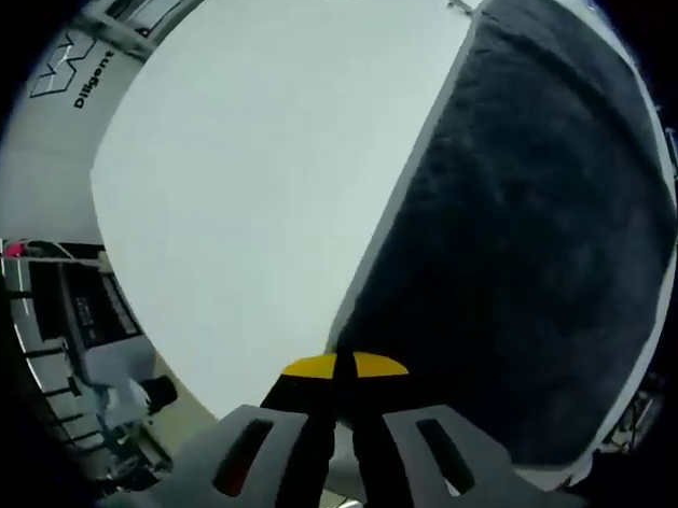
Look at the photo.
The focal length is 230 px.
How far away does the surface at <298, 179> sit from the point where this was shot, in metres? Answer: About 0.141 m
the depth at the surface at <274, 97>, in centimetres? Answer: About 14.8 cm
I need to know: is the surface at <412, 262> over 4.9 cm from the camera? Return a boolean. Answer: True
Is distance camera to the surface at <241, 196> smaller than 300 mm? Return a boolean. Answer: True
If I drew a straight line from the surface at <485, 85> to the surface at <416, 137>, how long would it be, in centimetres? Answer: About 7.5 cm
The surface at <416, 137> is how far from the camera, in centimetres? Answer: About 12.2 cm
